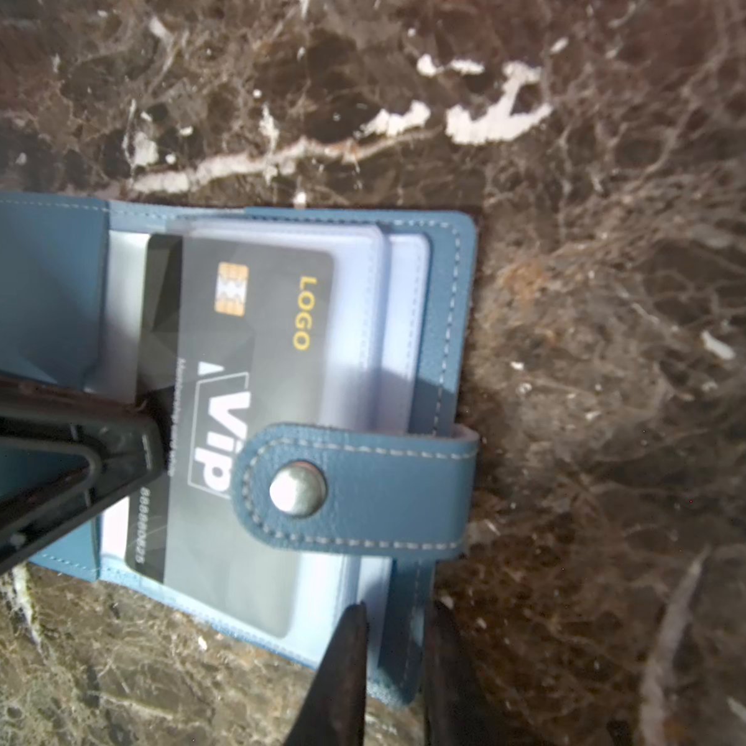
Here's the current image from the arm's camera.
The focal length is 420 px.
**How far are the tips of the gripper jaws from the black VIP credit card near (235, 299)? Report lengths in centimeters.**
Estimated at 7.8 centimeters.

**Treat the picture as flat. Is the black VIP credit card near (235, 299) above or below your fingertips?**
The black VIP credit card near (235, 299) appears above the fingertips in the picture.

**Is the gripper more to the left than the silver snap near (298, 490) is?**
no

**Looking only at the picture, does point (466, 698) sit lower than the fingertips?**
Yes.

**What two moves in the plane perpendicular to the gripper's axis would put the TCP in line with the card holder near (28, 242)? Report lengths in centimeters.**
It's 10.0 centimeters left and 6.9 centimeters up in the gripper's frame.

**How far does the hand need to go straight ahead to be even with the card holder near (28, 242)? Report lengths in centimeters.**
Roughly 6.2 centimeters.

